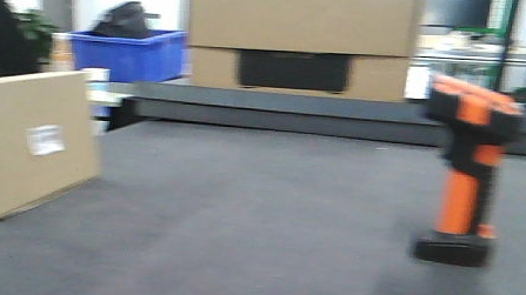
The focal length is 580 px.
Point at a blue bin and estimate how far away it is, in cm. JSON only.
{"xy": [125, 52], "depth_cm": 202.4}
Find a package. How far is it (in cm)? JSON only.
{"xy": [14, 145], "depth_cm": 69.8}
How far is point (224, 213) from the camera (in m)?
0.719
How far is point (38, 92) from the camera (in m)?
0.725
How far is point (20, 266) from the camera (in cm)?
55.9
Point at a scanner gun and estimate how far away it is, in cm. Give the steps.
Location: (466, 167)
Edge pixels: (437, 262), (481, 87)
Size in pixels = √((481 - 437)² + (262 - 87)²) = 180 px
Real size ≈ 17.2 cm
Distance = focal length · real size / size in pixels = 580 · 17.2 / 180 = 55.4 cm
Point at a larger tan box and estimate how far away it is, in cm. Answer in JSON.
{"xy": [301, 41], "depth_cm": 115.9}
